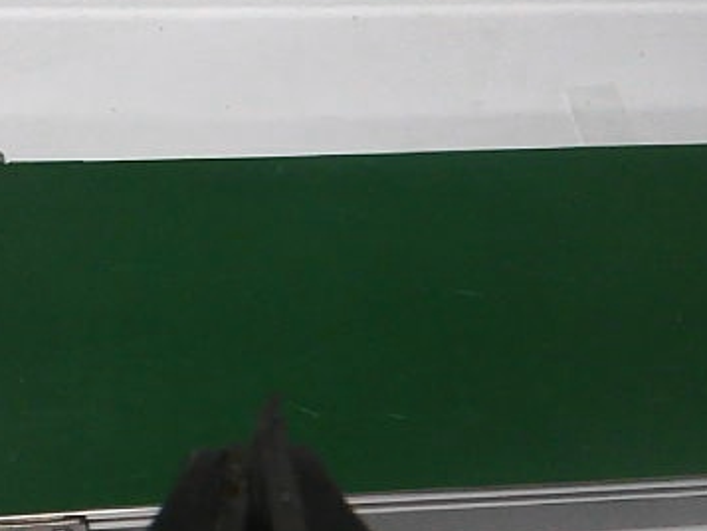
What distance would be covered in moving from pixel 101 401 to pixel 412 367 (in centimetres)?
11.8

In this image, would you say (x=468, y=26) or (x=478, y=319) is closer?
(x=478, y=319)

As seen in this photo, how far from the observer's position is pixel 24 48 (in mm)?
507

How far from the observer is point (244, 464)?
109mm

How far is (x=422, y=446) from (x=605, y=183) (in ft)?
0.492

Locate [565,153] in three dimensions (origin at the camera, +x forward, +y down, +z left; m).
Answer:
(0.437, -0.048, -0.091)

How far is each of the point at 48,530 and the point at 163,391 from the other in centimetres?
6.3

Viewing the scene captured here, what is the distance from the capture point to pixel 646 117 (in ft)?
1.803

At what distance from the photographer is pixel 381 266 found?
0.394 metres

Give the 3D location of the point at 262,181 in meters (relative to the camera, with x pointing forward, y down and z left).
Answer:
(0.407, -0.035, 0.038)

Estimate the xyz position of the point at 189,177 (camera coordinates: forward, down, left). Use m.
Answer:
(0.402, -0.037, 0.069)

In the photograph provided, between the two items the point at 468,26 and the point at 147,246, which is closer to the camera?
the point at 147,246

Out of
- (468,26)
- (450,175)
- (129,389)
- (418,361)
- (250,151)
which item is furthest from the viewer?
(468,26)

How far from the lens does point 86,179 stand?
0.394 m

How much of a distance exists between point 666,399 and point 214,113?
26.0cm

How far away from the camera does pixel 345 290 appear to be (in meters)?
0.387

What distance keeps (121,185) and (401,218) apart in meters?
0.117

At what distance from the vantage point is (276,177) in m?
0.409

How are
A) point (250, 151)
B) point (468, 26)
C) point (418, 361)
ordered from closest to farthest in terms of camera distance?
point (418, 361) → point (250, 151) → point (468, 26)

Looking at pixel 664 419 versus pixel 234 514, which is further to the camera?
pixel 664 419

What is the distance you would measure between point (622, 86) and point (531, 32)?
2.30 inches

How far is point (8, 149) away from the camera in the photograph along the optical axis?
474mm

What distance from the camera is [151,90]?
50.7 centimetres
